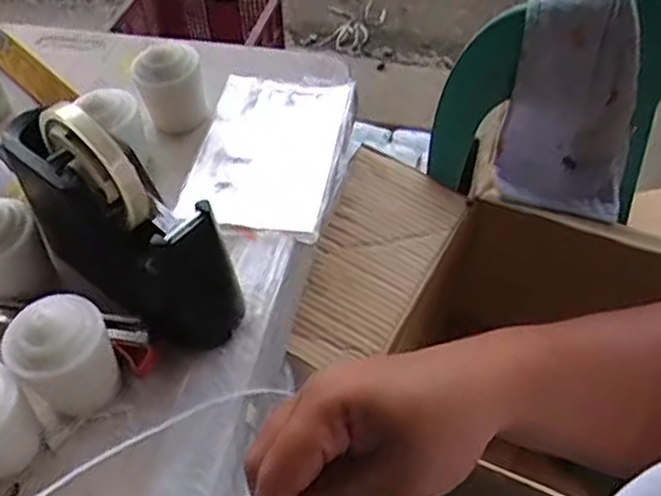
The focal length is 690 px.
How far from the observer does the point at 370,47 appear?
2.12 meters

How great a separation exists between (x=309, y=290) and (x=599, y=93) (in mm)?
406

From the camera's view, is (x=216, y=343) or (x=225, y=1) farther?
(x=225, y=1)

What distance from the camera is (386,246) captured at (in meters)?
0.65

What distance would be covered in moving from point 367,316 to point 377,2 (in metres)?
1.86

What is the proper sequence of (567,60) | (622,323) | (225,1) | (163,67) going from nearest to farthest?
(622,323)
(163,67)
(567,60)
(225,1)

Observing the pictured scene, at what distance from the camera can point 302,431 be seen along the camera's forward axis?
26.6cm

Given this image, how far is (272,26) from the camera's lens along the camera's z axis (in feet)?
5.57

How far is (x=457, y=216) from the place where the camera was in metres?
0.68

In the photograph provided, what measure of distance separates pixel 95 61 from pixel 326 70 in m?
0.24

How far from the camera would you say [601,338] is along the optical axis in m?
0.35

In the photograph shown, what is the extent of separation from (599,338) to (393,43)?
1839 mm

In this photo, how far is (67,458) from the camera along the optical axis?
414 mm

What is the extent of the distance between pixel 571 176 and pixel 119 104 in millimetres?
476

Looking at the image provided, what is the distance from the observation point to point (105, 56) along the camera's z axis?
2.313 feet

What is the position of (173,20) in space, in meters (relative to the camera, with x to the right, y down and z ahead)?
(-0.402, -0.582, 1.761)

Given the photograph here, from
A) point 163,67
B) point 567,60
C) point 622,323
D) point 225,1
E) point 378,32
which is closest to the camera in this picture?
point 622,323

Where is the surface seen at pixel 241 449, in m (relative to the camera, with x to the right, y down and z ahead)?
(-0.055, 0.124, 0.425)

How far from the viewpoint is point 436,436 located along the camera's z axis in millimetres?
275

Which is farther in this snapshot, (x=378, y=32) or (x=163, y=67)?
(x=378, y=32)

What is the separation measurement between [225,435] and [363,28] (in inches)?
72.14

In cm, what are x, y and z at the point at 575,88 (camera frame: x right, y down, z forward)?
(26.8, -17.5, 75.2)

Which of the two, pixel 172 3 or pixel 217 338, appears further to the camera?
pixel 172 3
